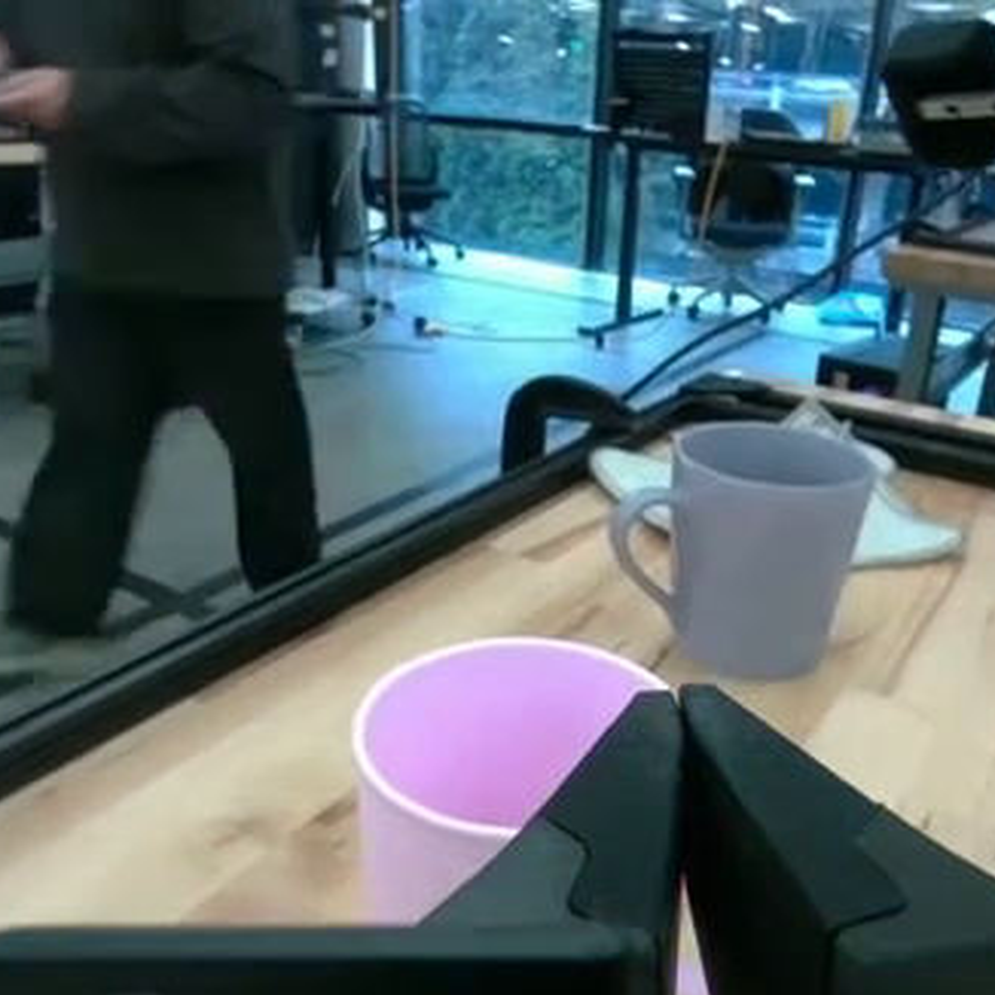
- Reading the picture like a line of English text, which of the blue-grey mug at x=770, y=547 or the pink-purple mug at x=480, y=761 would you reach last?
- the blue-grey mug
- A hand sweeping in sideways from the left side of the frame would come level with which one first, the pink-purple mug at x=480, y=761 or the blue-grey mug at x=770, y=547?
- the pink-purple mug
